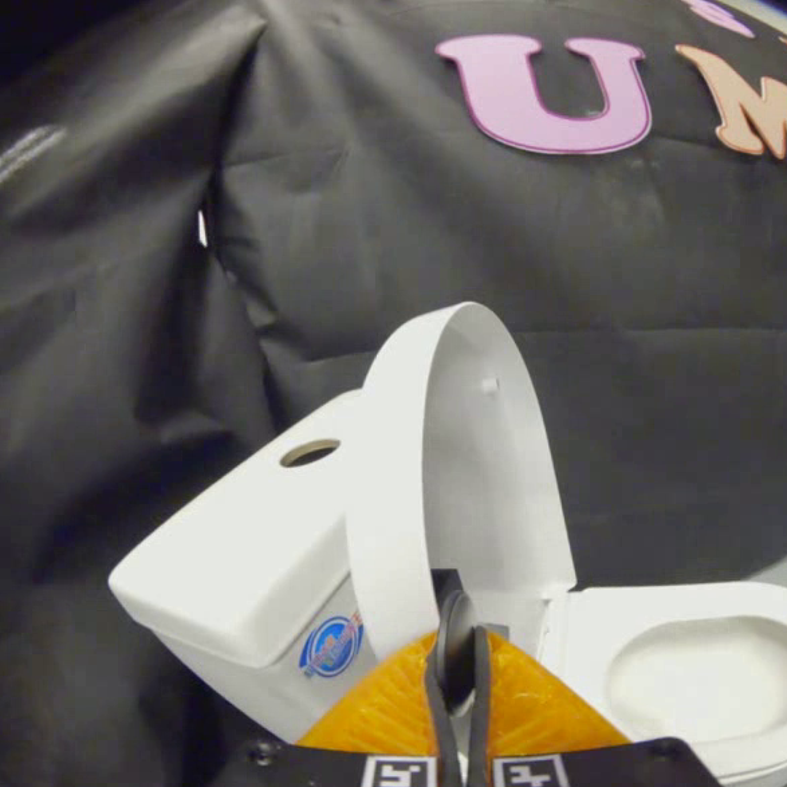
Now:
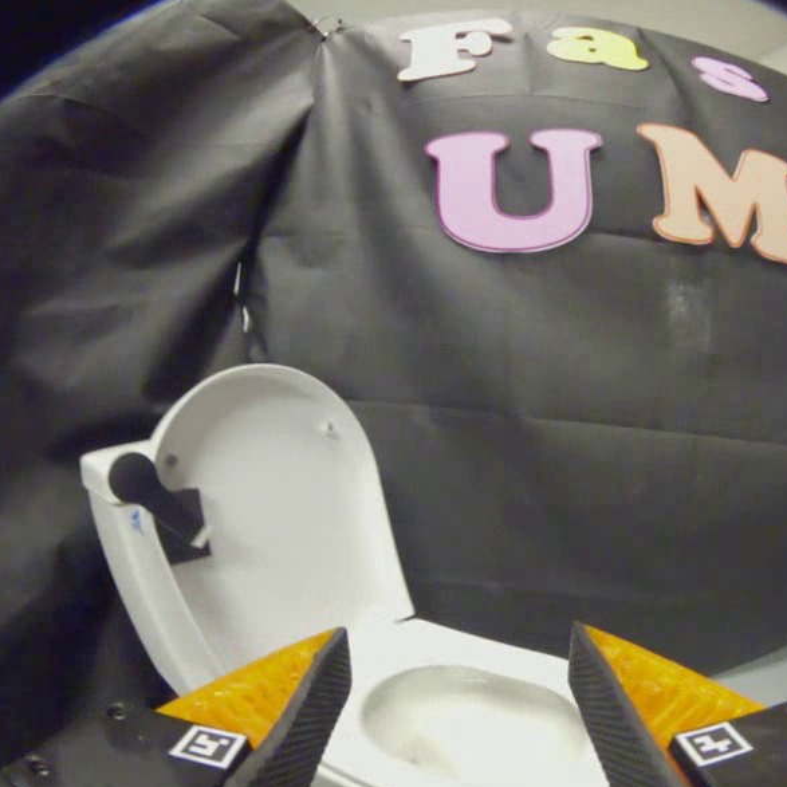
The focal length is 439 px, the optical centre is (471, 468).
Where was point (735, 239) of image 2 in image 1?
[778, 151]
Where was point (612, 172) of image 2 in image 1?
[657, 83]
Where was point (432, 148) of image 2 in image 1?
[445, 49]
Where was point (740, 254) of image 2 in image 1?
[783, 164]
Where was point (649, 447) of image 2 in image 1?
[736, 350]
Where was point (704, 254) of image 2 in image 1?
[755, 163]
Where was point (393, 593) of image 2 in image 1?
[565, 563]
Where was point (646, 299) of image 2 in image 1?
[718, 204]
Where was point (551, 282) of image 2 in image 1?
[621, 187]
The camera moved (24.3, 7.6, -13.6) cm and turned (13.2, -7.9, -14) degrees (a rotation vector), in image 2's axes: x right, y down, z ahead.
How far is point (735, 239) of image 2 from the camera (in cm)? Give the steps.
Same point in image 1: (778, 151)
Lens distortion: too large to triangulate
Depth ≈ 56.0 cm
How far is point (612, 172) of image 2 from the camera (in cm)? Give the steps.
Same point in image 1: (657, 83)
Lens distortion: too large to triangulate
Depth ≈ 57.2 cm
